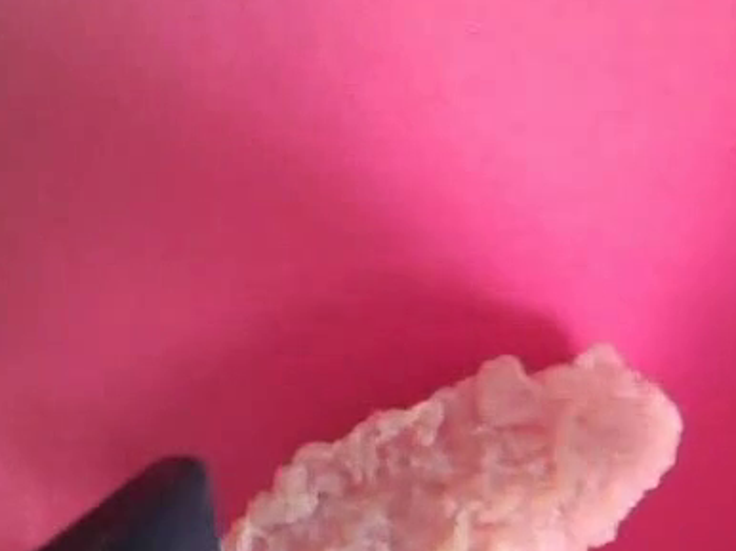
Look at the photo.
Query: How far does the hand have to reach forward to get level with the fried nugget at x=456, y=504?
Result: Roughly 14mm
